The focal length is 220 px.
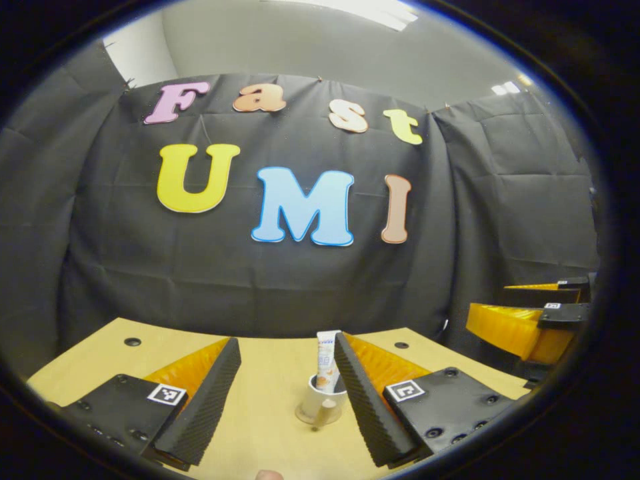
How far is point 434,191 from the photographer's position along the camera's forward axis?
2.904 feet

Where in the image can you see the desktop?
[266,427]

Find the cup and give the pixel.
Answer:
[315, 403]

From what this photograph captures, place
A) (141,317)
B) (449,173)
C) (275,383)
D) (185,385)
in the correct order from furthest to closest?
(449,173), (141,317), (275,383), (185,385)

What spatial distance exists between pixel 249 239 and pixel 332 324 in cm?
48.2

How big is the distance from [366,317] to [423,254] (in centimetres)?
39.2

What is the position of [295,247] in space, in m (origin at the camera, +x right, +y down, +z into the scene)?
(-0.084, 0.030, 0.720)

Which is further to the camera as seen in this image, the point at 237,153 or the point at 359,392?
the point at 237,153

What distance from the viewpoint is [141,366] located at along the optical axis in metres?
0.291

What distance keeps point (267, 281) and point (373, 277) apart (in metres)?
0.400

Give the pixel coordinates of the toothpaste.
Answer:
(328,360)

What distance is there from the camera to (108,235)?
0.487m

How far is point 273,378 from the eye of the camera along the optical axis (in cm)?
41.2

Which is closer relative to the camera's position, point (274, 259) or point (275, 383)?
point (275, 383)

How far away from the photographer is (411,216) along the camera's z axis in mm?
862

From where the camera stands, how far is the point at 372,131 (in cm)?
81.1

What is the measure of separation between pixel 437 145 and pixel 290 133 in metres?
0.768

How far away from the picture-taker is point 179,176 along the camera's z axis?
0.587 meters

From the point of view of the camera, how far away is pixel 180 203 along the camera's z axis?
1.950 ft

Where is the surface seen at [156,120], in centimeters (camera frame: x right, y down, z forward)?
(-62.4, -57.4, 54.0)
